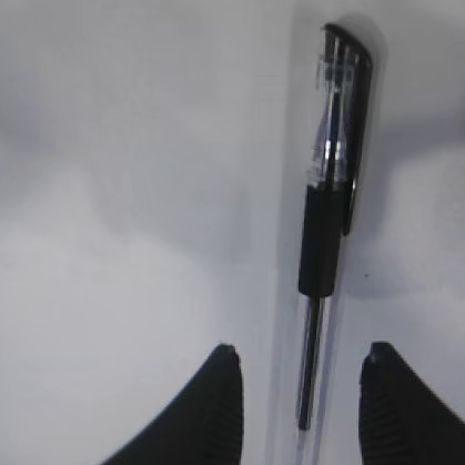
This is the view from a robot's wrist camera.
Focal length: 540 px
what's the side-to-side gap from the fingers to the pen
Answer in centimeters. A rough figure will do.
right: 1 centimeter
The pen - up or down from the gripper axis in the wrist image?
up
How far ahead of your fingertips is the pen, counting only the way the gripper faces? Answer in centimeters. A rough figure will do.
about 4 centimeters
